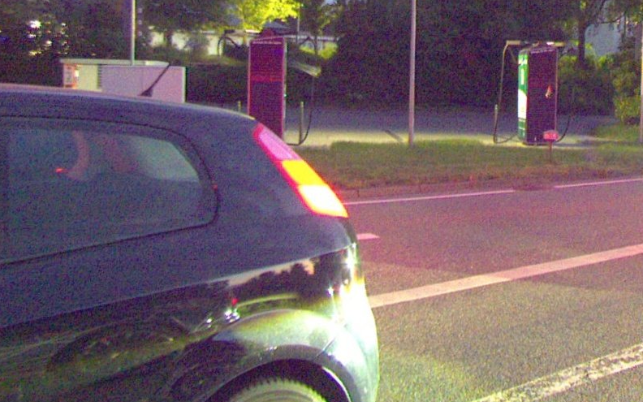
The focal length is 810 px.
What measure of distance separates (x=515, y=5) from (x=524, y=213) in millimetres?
27130

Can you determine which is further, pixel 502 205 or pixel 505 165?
pixel 505 165

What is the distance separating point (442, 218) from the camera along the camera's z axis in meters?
9.28

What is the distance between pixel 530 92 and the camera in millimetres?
17707

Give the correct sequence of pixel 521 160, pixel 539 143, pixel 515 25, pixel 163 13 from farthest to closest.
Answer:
pixel 163 13 > pixel 515 25 > pixel 539 143 > pixel 521 160

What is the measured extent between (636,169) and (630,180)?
1277mm

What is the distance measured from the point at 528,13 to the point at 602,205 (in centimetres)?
3202

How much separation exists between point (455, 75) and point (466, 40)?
162 cm

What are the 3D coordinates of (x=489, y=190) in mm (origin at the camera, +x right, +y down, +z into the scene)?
(2453, -126, 11553)

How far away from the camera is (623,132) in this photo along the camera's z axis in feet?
71.7

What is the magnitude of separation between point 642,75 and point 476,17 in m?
13.3

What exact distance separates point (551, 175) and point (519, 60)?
6616mm

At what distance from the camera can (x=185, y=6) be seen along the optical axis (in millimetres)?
45540

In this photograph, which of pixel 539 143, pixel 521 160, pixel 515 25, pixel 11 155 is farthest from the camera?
pixel 515 25

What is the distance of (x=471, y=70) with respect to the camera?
115ft

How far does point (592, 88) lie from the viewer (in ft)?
131

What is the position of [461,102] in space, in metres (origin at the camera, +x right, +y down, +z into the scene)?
(6.25, -4.14, 35.30)

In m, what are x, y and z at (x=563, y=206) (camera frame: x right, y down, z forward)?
(3.10, 0.09, 10.09)

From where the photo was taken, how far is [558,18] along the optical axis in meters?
38.3

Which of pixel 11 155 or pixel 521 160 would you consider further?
pixel 521 160

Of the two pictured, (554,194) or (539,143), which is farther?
(539,143)

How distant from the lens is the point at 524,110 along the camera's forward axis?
18.3 meters

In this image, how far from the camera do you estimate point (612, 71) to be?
23402 millimetres
